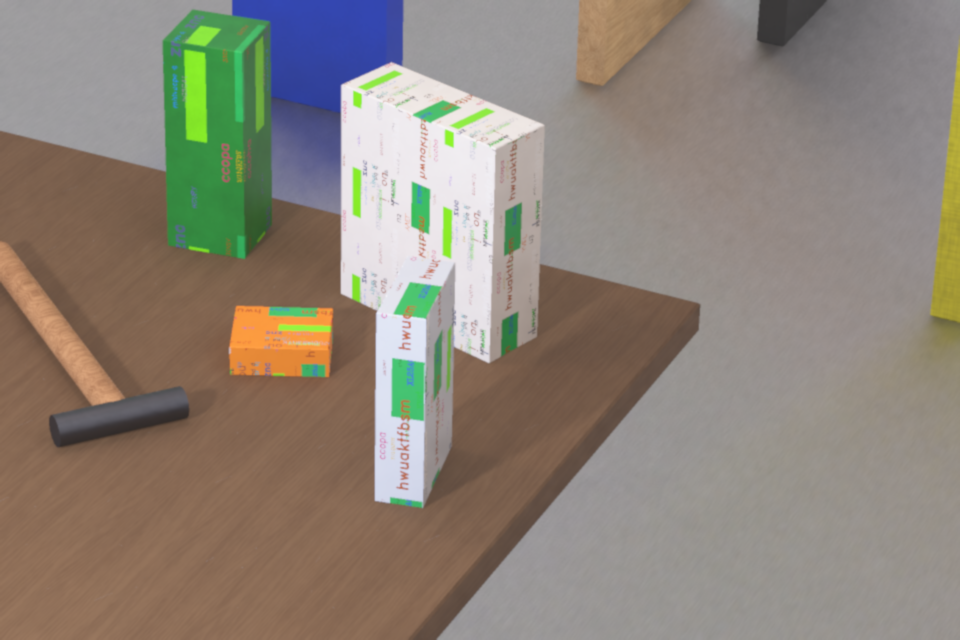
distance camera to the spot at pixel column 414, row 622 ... 241cm
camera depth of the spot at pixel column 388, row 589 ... 245cm
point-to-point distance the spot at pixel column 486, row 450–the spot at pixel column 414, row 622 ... 25cm
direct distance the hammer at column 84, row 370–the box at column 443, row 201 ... 33cm
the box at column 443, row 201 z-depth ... 270cm
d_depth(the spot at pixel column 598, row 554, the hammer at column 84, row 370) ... 143cm
